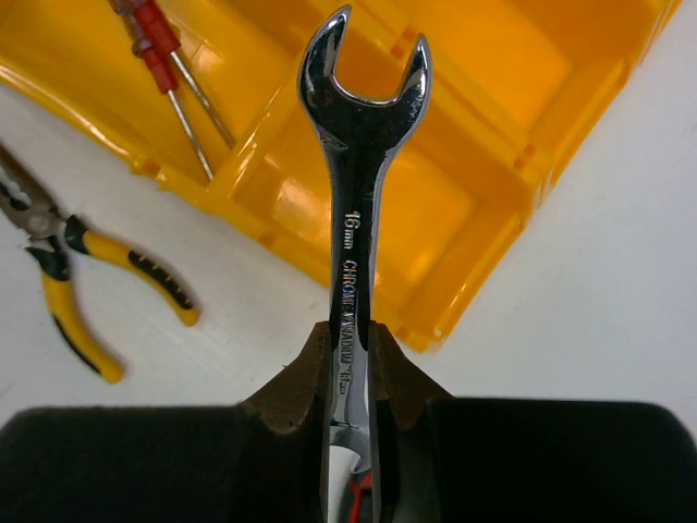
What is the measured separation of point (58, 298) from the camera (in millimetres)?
253

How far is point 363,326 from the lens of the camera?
0.132m

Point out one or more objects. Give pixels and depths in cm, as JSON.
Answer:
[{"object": "yellow tray", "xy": [523, 165], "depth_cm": 23.6}]

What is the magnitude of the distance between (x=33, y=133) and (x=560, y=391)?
0.421 meters

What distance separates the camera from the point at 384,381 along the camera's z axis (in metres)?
0.090

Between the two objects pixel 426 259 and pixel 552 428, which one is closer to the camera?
pixel 552 428

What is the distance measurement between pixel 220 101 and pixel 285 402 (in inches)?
9.25

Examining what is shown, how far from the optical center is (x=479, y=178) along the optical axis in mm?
270

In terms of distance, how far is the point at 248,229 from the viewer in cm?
20.3

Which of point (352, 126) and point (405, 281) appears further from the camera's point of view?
point (405, 281)

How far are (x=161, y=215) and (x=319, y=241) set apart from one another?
0.334 feet

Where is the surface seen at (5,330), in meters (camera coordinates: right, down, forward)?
(-0.214, 0.041, 0.261)

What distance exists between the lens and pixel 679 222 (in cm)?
36.0

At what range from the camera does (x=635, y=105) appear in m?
0.333

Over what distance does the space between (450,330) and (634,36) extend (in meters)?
0.213

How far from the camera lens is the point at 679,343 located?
381 mm

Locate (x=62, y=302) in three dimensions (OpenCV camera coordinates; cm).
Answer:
(-17.5, 2.3, 25.4)

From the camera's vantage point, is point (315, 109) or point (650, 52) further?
point (650, 52)
